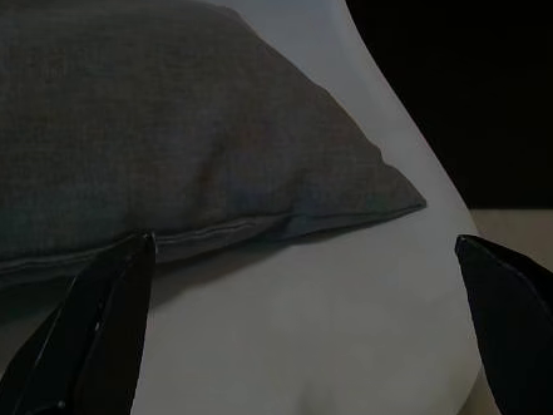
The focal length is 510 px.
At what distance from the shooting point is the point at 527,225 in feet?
2.787

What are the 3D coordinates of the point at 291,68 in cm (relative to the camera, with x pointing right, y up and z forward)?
(0.9, 8.7, 31.2)

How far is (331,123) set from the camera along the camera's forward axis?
30.7cm

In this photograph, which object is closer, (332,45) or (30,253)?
(30,253)

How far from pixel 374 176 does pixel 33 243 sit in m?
0.195

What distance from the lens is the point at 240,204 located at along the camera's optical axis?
10.47 inches

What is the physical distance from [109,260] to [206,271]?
176 mm

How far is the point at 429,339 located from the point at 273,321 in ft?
0.261

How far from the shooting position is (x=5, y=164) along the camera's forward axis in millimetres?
191

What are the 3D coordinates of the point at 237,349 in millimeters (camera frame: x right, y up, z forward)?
(-19, -67, 244)

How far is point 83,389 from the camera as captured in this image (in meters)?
0.070

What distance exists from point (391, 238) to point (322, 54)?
0.637 ft

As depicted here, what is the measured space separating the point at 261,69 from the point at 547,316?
23.1cm

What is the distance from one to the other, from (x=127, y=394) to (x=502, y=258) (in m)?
0.074

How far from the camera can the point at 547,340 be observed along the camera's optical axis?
8.2 centimetres

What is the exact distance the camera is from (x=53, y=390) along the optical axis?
0.222ft

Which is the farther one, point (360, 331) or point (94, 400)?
point (360, 331)

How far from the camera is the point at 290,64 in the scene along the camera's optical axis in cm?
31.8

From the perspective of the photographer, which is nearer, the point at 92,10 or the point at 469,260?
the point at 469,260

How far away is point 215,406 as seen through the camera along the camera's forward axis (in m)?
0.226

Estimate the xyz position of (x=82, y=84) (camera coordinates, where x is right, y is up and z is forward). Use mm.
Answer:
(-86, 54, 218)

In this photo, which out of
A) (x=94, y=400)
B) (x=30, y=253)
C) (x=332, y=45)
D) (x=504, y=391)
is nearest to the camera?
(x=94, y=400)

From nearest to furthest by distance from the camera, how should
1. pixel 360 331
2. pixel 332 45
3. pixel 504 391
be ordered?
pixel 504 391 → pixel 360 331 → pixel 332 45
